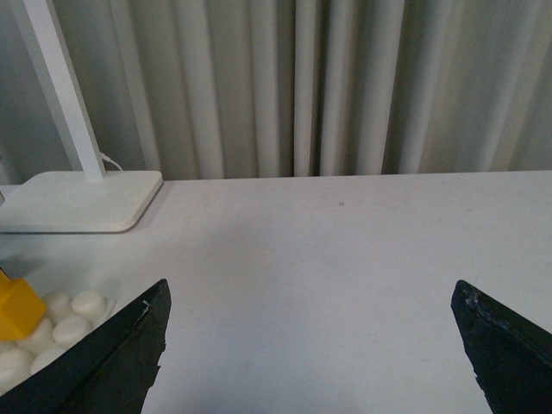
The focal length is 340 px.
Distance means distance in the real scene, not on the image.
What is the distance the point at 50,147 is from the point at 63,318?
43.1 cm

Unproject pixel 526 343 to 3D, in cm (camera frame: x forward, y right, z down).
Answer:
(7.3, 5.3, 2.8)

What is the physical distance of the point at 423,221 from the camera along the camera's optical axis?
450mm

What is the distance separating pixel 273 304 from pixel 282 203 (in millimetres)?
196

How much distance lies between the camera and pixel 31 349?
0.27m

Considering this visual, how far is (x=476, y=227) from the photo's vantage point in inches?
17.18

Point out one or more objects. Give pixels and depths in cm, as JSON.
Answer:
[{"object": "white lamp stand", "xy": [82, 198], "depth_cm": 48.8}]

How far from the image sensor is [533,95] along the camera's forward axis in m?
0.56

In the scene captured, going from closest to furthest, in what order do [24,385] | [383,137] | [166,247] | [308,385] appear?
1. [24,385]
2. [308,385]
3. [166,247]
4. [383,137]

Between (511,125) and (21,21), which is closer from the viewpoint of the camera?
(21,21)

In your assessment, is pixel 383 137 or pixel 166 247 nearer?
pixel 166 247

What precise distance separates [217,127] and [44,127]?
306 mm

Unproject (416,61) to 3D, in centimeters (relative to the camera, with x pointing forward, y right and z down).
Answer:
(52.2, 21.4, -22.9)

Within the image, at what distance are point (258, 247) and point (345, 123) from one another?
287 millimetres

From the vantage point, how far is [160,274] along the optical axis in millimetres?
372

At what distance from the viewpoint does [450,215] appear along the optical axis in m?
0.46

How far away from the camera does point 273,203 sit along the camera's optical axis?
19.55 inches

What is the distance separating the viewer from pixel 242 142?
60.0cm
